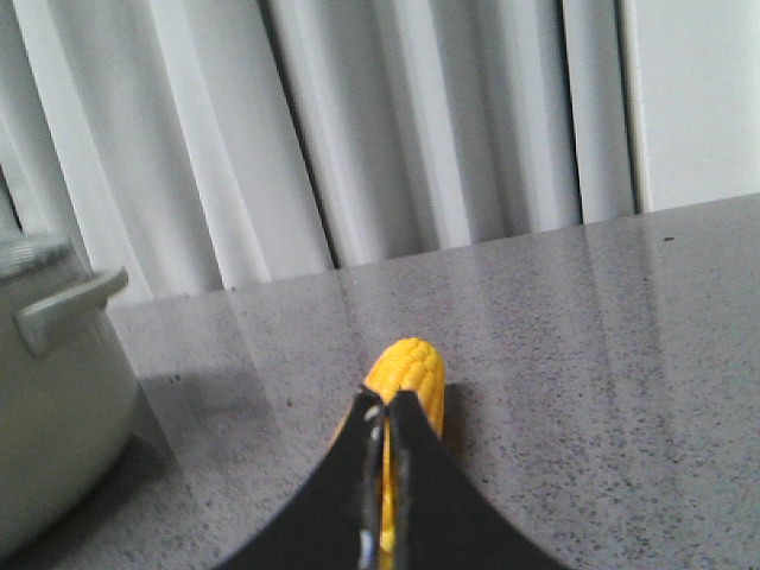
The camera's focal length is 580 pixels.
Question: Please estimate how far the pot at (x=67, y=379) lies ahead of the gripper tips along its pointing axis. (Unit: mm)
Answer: Approximately 182 millimetres.

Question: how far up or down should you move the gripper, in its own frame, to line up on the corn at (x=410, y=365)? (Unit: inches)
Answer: Move the gripper 3.4 inches down.

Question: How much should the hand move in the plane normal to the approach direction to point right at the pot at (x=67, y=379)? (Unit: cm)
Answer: It's 17.1 centimetres to the left and 9.5 centimetres down in the gripper's frame.

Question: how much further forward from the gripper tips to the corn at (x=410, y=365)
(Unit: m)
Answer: 0.179 metres in the pointing direction.

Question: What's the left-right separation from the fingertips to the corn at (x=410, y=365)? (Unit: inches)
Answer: My estimate is 0.6 inches to the right.

